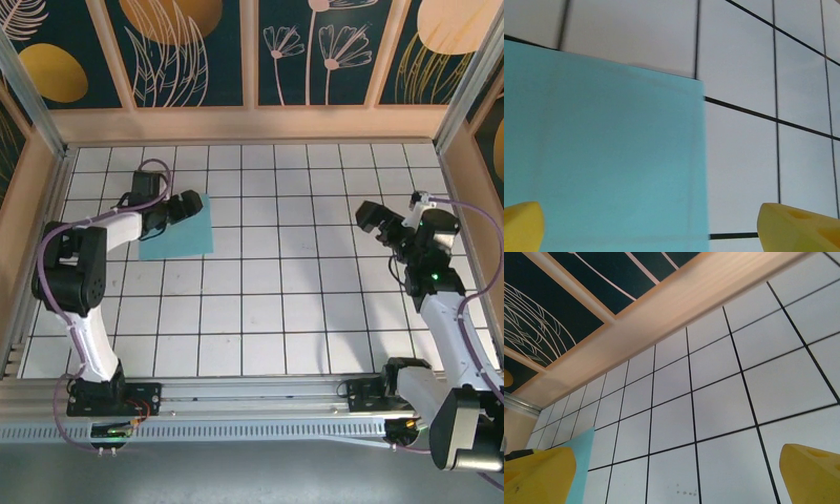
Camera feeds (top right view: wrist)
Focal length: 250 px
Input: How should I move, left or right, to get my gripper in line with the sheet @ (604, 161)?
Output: Left.
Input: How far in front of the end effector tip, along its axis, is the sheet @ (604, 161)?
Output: 50 mm.
